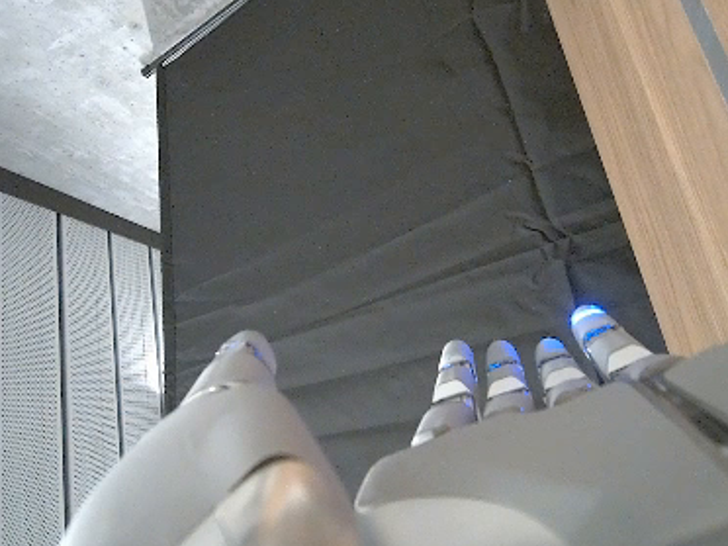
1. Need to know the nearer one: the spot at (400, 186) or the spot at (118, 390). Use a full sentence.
Between the spot at (400, 186) and the spot at (118, 390), the lens is nearest to the spot at (400, 186).
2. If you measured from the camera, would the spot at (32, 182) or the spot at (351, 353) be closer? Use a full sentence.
When the spot at (32, 182) and the spot at (351, 353) are compared by distance to the camera, the closer is the spot at (351, 353).
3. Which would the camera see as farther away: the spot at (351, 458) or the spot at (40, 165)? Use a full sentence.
Between the spot at (351, 458) and the spot at (40, 165), the more distant from the lens is the spot at (40, 165).
